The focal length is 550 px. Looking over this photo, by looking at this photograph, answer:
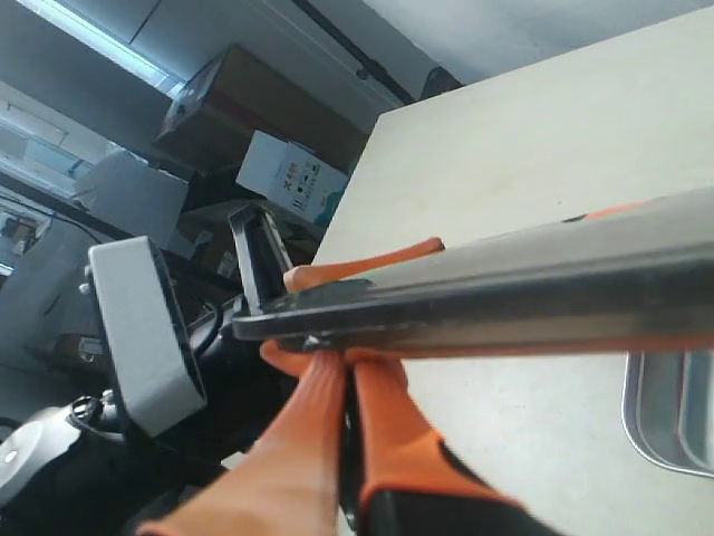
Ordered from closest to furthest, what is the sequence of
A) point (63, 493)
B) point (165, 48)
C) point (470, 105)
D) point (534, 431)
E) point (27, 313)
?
1. point (63, 493)
2. point (534, 431)
3. point (470, 105)
4. point (27, 313)
5. point (165, 48)

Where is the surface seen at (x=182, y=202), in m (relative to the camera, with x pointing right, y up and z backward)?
(-0.672, 0.214, -2.080)

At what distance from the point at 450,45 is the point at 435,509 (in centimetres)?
97.9

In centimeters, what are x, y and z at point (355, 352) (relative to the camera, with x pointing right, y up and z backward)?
(-0.1, -1.9, -11.2)

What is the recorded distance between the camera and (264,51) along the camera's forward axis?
194.2 cm

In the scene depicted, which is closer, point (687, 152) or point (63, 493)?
point (63, 493)

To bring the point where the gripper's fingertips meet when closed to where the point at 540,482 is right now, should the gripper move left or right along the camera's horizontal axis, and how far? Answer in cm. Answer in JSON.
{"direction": "right", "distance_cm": 15.7}

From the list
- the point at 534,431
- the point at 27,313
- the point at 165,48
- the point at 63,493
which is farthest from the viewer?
the point at 165,48

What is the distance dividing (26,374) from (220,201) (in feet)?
2.936

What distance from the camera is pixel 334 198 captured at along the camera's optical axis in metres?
1.832

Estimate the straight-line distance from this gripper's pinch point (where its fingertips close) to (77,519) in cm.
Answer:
25.7

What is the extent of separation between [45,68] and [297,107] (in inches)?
54.56

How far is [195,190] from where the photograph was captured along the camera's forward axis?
2132mm

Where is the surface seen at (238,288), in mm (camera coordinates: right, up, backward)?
(-378, -92, -1709)

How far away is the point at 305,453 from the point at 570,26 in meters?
0.859

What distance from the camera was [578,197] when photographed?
60.3cm

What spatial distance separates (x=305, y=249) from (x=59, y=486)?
1632 mm

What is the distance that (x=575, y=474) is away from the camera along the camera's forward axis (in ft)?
1.527

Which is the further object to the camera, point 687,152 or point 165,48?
point 165,48

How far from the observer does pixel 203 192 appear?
2078 mm

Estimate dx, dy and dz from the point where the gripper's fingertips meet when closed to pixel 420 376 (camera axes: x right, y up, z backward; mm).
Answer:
(72, -108, -537)

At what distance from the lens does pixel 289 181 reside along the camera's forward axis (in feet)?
5.758

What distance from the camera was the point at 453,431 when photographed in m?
0.582

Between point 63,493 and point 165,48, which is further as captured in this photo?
point 165,48

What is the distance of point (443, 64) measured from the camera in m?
1.001

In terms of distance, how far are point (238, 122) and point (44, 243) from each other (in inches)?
30.31

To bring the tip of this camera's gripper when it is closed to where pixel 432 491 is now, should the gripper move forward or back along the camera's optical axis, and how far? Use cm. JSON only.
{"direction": "back", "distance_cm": 5.1}
